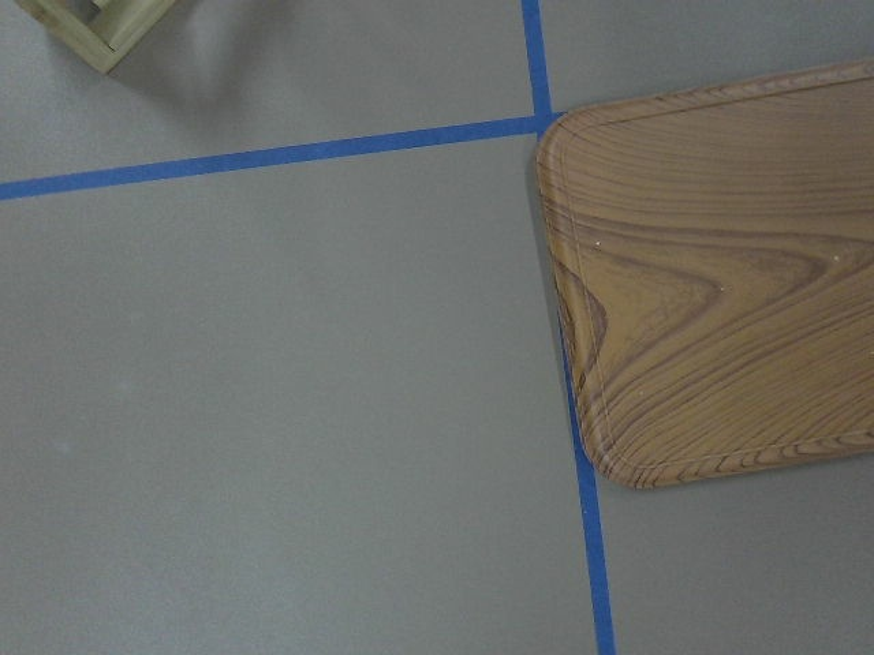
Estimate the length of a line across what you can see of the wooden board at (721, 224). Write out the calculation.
Physical size ≈ 21.0 cm
Opposite edges: (700, 91), (761, 469)
Size in pixels = √((761 - 700)² + (469 - 91)²) = 383 px
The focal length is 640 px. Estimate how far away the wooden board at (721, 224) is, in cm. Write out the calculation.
Depth = focal length · physical size / size in pixels = 640 · 21.0 / 383 = 35.1 cm
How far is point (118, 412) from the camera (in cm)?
37.1
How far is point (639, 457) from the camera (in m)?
0.348
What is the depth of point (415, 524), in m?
0.363
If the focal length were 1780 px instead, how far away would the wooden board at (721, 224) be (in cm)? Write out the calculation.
Depth = focal length · physical size / size in pixels = 1780 · 21.0 / 383 = 97.6 cm
